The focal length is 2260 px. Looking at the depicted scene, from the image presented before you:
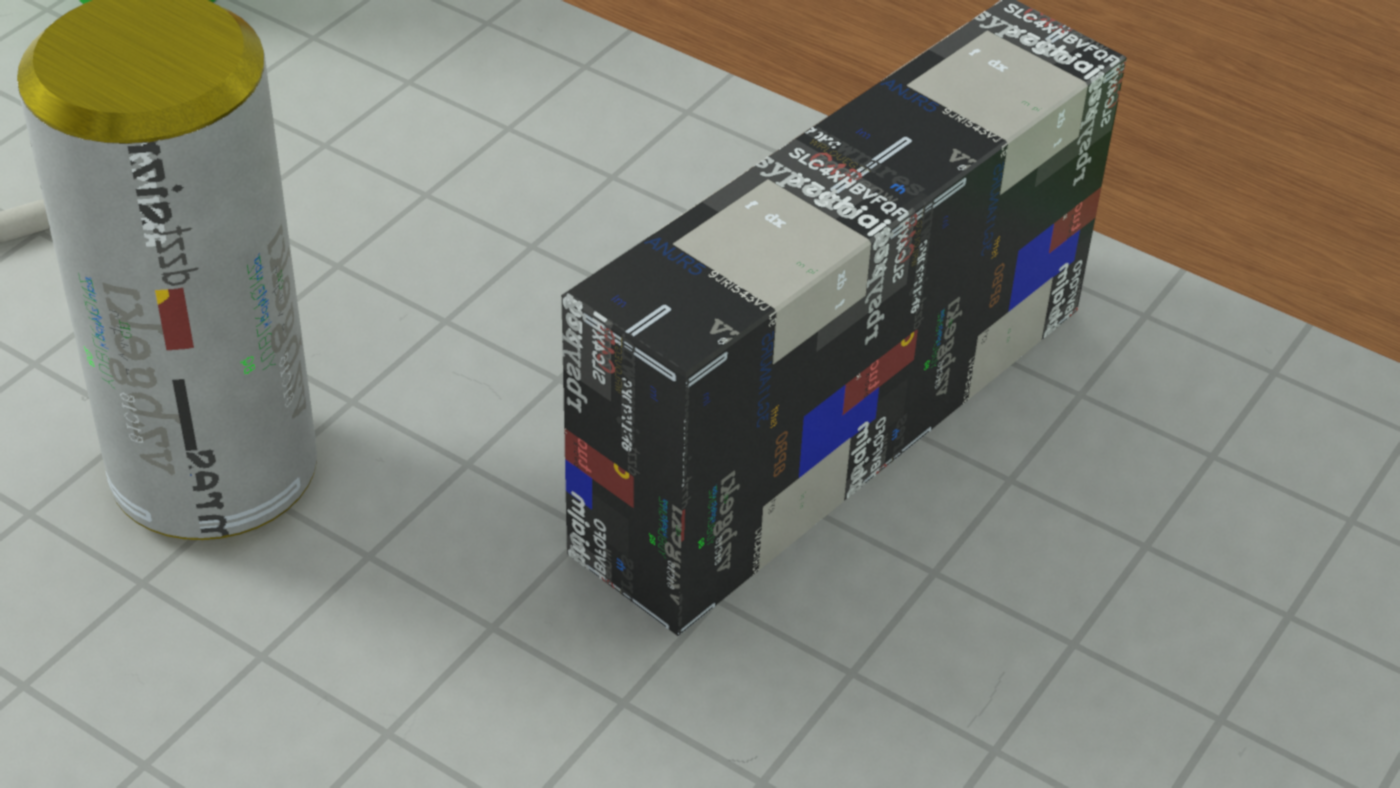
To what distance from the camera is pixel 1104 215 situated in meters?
1.962

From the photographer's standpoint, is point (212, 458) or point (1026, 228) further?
point (1026, 228)

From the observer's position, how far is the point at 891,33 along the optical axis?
2146mm

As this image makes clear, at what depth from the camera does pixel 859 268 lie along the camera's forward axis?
0.523 m

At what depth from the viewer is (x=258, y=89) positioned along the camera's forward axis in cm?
49.2

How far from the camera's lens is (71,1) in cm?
73.2

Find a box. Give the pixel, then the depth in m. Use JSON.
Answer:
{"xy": [829, 308], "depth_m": 0.522}

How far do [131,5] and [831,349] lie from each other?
0.582 ft

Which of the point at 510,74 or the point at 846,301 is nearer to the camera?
the point at 846,301

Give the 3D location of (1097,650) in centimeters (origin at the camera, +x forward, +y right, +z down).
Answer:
(55.1, 9.7, 6.2)

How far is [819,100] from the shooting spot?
2.069m

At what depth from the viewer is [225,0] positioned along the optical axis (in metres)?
0.735

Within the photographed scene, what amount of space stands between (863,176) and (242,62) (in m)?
0.147

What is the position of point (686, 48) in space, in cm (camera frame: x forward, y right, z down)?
(212.0, -1.3, -32.4)

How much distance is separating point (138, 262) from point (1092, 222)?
0.258 meters

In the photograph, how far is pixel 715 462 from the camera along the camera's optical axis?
518 mm

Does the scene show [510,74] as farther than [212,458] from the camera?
Yes

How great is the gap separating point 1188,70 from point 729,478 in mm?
1683
